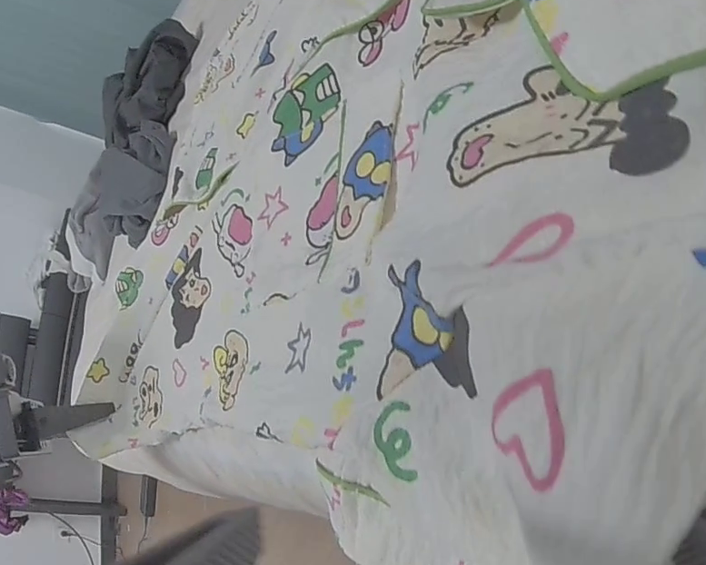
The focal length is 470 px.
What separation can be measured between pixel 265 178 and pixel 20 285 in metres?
2.683

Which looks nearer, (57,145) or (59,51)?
(59,51)

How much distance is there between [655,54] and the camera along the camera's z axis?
0.092 metres

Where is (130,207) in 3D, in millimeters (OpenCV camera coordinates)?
(-296, -96, 605)

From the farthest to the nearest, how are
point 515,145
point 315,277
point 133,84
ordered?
point 133,84, point 315,277, point 515,145

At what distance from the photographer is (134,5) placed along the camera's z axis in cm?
179.9

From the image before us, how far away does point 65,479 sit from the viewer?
2349 mm

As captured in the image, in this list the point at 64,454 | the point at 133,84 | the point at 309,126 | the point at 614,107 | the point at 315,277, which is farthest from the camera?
the point at 64,454

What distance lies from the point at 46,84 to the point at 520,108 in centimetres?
280.1

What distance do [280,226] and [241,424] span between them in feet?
0.357

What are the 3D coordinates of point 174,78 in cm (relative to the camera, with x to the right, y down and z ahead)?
(-30.7, -33.3, 74.4)

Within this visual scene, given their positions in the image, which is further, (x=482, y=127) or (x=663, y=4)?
(x=482, y=127)

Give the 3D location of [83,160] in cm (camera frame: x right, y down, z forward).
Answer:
(-157.5, -68.3, 255.8)

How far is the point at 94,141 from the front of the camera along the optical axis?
8.578 ft

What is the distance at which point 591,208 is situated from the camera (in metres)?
0.104

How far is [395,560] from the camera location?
15.9cm

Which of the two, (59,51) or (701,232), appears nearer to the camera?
(701,232)

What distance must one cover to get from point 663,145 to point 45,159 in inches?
118.68

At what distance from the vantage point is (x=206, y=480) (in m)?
0.355

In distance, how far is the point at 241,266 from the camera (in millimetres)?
292

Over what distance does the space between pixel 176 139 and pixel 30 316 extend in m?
2.314

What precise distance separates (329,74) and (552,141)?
0.526 feet

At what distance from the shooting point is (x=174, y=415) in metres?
0.349
